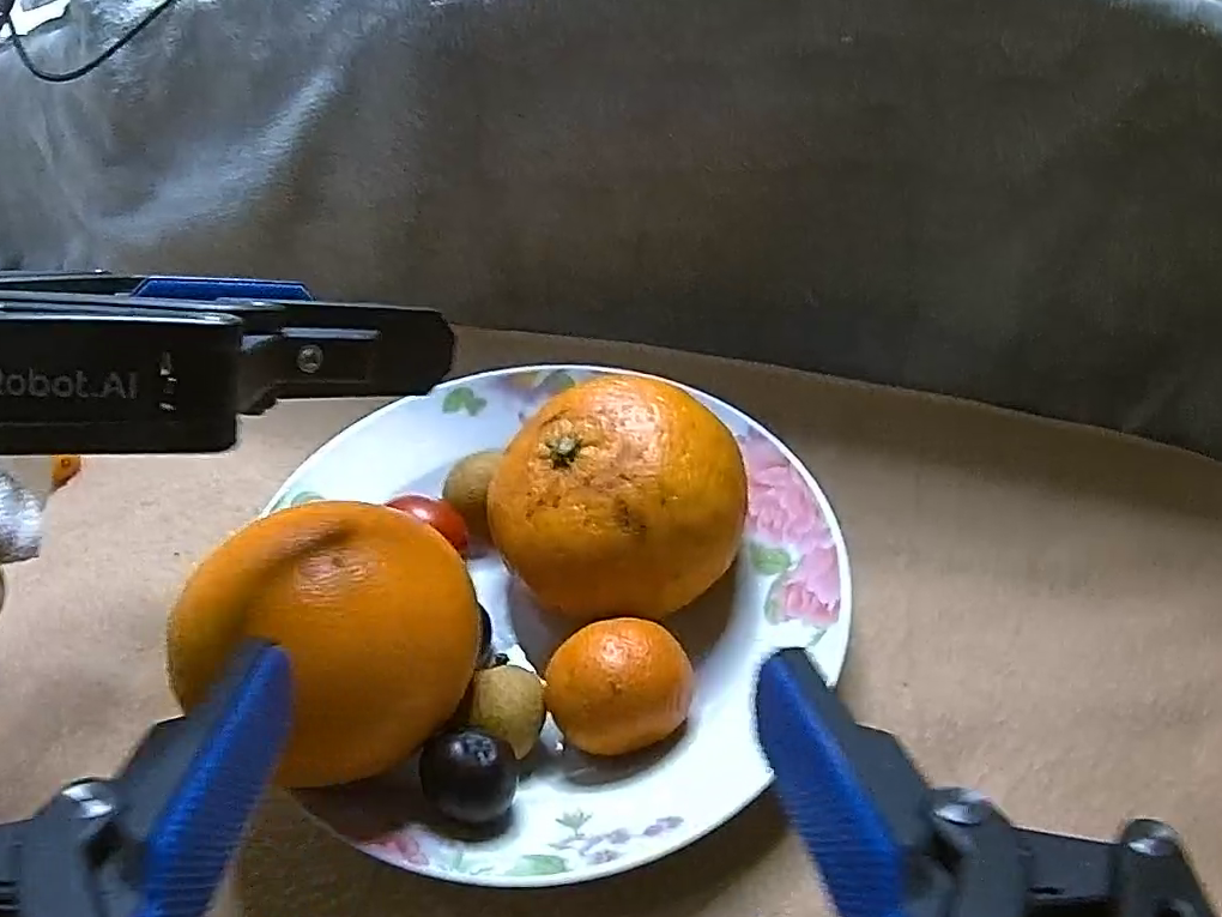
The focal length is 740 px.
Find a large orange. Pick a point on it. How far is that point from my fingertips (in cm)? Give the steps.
Where the fingertips would meet: pixel (522, 664), depth ≈ 12.9 cm
Large orange: pixel (362, 592), depth ≈ 14.4 cm
Forward = object depth - fingertip depth = 14.4 - 12.9 = 1.5 cm
Right of the fingertips ≈ -3.2 cm
Down from the fingertips ≈ -1.0 cm
Straight-line distance = √(forward² + right² + down²) = √(1.5² + (-3.2)² + (-1.0)²) = 3.7 cm
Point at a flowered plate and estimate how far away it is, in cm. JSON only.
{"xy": [587, 820], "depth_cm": 15.4}
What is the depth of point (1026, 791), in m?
0.150
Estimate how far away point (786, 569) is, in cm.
19.8
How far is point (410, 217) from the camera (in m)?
0.277
